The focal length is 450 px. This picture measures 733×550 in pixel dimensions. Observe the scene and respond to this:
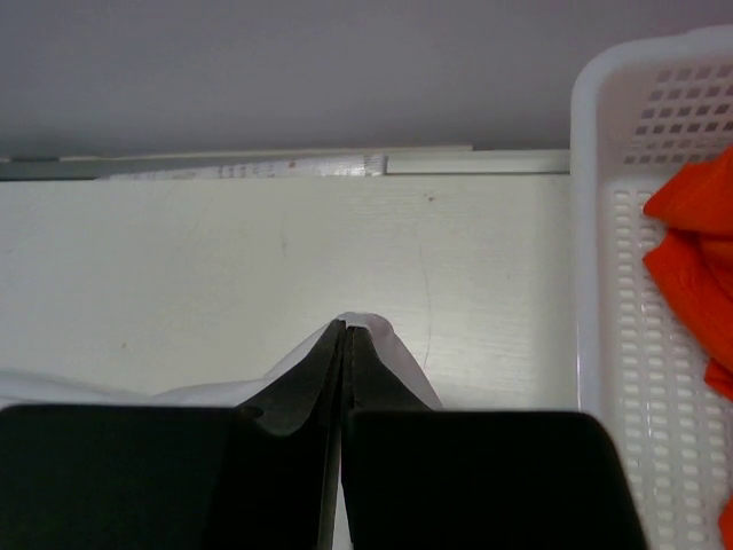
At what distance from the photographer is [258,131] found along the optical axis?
1.319 feet

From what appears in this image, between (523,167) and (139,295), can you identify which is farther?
(139,295)

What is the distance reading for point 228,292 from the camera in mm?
394

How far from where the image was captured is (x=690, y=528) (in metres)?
0.27

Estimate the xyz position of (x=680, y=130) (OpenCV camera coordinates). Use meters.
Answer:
(0.204, -0.099, 0.288)

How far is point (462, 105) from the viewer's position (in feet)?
1.11

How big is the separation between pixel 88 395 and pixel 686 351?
479mm

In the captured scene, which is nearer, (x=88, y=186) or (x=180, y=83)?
(x=180, y=83)

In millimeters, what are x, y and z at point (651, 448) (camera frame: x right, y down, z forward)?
(183, 108, 286)

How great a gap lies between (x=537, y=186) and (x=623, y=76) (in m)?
0.11

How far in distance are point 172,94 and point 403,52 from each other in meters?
0.20

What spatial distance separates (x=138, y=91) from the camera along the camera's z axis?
363mm

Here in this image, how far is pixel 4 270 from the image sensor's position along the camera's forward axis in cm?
46.5

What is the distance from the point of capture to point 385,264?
0.37 meters

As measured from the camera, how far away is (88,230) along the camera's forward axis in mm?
452

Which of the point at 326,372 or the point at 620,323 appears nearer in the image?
the point at 326,372

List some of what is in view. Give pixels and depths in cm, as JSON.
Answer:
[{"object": "basket", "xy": [596, 229], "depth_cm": 23.5}]

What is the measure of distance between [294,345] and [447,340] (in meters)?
0.12
